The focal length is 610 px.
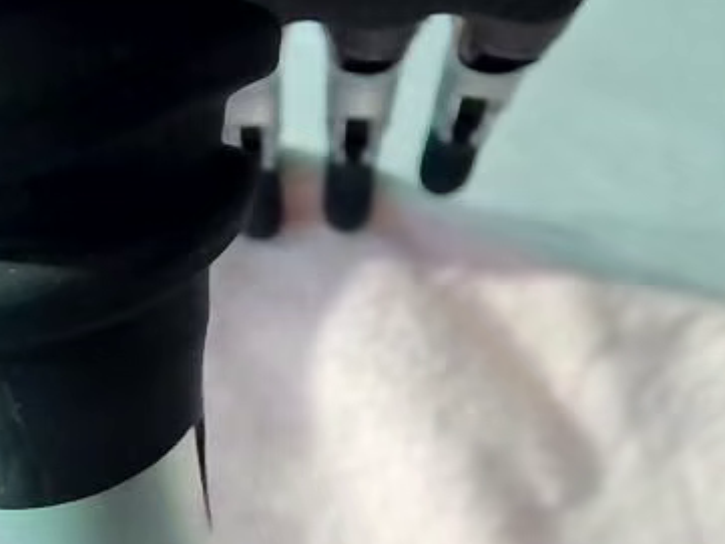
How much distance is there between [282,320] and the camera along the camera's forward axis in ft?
0.678

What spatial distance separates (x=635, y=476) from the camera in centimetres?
22.1

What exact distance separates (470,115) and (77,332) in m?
0.117

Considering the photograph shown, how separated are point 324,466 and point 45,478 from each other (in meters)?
0.148

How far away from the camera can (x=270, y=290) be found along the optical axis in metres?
0.207

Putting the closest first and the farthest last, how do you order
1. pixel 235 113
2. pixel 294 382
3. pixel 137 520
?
1. pixel 137 520
2. pixel 235 113
3. pixel 294 382

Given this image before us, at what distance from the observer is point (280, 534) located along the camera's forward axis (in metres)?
0.204

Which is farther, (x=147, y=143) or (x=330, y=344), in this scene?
(x=330, y=344)

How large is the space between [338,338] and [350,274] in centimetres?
2.3

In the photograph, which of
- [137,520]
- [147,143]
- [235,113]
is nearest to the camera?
[147,143]

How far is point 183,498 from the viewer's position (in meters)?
0.082

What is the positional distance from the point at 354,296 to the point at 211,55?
0.159 metres

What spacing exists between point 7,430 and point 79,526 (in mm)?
18

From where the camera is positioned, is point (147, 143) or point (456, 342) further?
point (456, 342)

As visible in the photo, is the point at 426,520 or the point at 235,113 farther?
the point at 426,520

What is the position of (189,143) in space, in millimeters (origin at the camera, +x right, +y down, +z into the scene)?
(-17, -13, 60)

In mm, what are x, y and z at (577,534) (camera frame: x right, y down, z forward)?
(73, 91, 218)

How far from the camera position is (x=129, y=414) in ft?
0.227

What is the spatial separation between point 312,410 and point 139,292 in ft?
0.508

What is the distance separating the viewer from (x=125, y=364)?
65 mm

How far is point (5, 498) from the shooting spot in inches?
2.63

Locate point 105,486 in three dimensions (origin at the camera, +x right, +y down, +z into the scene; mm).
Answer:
(-32, 26, 72)

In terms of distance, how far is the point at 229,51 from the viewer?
0.056 metres
